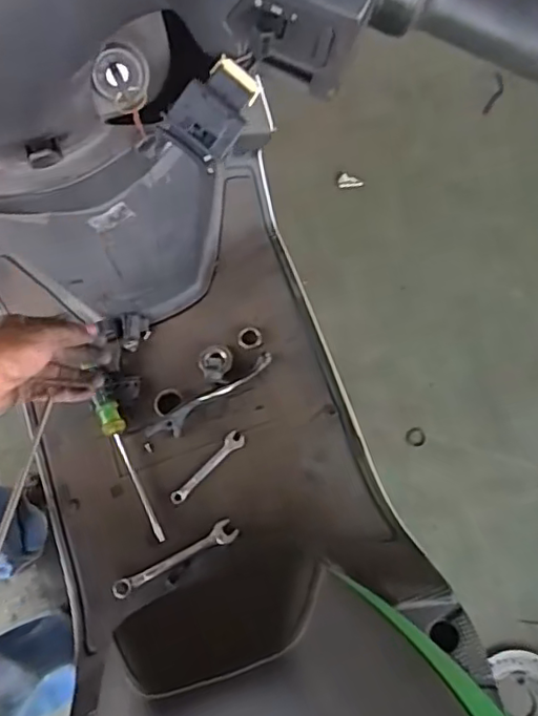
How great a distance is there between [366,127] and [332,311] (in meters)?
0.393

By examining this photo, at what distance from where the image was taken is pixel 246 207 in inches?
36.39

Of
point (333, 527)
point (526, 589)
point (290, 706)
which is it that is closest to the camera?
point (290, 706)

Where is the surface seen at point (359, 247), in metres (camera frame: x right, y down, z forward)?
(0.199, -0.243, 1.381)

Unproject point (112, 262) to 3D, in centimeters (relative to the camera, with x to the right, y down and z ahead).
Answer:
(-19.9, -12.2, 80.1)

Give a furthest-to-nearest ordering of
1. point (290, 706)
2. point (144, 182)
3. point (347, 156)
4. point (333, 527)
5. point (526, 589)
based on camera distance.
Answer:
point (347, 156), point (526, 589), point (333, 527), point (144, 182), point (290, 706)

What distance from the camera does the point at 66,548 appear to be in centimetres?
82.7

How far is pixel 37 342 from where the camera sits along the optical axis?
1.715ft

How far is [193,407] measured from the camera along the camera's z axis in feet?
2.767

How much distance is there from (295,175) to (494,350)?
558mm

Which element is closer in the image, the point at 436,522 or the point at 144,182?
the point at 144,182

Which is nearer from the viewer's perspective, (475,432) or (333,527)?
(333,527)

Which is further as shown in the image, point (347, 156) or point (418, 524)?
point (347, 156)

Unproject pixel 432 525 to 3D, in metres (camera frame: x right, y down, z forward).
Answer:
(0.313, 0.321, 1.215)

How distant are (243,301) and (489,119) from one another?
2.776ft

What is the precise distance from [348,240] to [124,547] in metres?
0.848

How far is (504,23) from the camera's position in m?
0.267

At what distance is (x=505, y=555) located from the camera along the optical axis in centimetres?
124.0

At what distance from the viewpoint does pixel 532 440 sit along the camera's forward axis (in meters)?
1.235

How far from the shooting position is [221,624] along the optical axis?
1.507 feet

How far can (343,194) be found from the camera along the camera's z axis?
1.373 metres

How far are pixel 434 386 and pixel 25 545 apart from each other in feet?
2.715

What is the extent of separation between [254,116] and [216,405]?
37.6 cm
